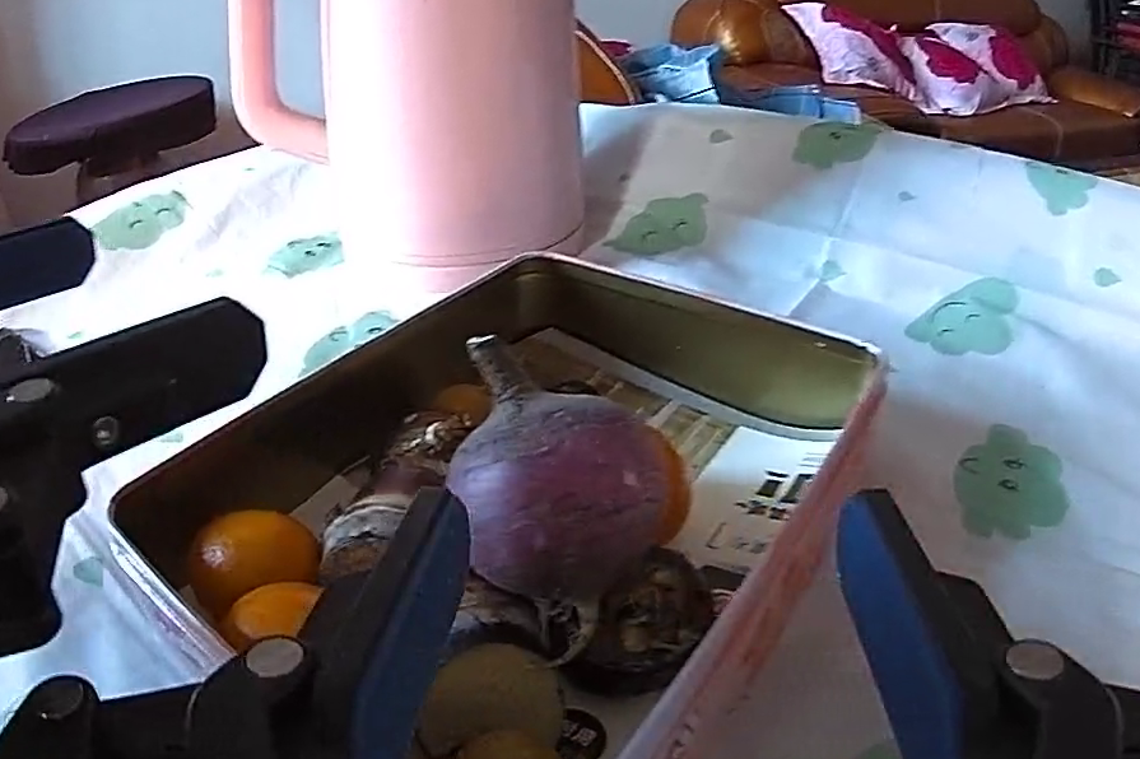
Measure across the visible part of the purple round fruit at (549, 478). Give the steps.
Real size ≈ 5.1 cm
Endpoints: (490, 587), (597, 394)
Size in pixels = √((597 - 490)² + (587 - 394)²) = 221 px
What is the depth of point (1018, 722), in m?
0.069
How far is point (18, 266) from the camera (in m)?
0.146
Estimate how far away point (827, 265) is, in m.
0.402
